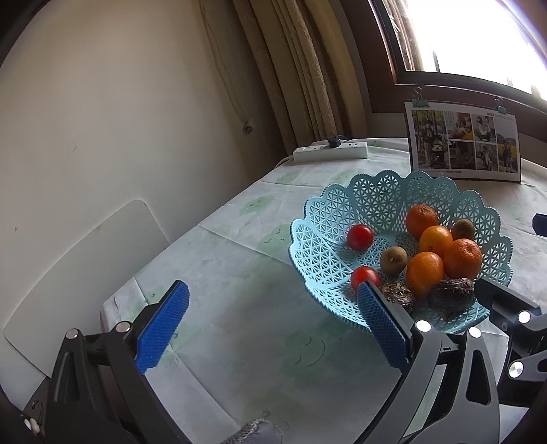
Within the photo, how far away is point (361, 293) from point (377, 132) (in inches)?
33.24

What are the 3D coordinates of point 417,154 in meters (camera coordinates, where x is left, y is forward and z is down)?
(-0.255, 0.289, -0.120)

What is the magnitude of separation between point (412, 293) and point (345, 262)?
0.275 ft

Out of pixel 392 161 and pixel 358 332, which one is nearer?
pixel 358 332

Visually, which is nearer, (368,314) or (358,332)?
(368,314)

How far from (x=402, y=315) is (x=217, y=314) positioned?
17.7cm

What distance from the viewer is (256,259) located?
0.26 metres

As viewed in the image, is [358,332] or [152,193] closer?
[358,332]

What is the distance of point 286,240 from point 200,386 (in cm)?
19.8

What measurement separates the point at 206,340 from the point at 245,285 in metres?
0.08

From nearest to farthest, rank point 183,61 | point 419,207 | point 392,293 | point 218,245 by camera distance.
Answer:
1. point 392,293
2. point 419,207
3. point 218,245
4. point 183,61

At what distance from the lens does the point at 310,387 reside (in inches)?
4.58

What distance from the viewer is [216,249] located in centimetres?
29.7

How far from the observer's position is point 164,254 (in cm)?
32.6

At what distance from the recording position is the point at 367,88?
639 millimetres

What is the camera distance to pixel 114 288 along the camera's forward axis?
0.50 meters

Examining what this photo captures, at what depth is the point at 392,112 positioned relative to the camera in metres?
0.63

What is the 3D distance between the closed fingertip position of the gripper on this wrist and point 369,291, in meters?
0.06

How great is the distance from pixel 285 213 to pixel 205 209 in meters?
0.46

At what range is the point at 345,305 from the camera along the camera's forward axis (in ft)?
0.48

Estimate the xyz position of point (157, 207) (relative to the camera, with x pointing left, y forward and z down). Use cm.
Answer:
(35.1, 57.8, -4.9)

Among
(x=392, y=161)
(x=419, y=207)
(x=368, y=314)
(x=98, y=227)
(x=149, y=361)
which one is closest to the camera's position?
(x=149, y=361)

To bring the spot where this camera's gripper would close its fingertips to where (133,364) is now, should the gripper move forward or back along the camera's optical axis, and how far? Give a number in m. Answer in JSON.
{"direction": "back", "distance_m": 0.086}

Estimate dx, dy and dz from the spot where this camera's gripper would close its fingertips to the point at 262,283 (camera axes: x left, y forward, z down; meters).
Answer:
(0.010, 0.089, 0.030)

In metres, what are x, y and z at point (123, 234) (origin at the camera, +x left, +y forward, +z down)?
(0.434, 0.507, 0.032)

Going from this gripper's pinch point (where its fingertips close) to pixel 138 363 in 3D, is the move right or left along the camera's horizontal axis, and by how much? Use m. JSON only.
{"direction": "left", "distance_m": 0.048}

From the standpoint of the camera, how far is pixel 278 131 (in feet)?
2.81
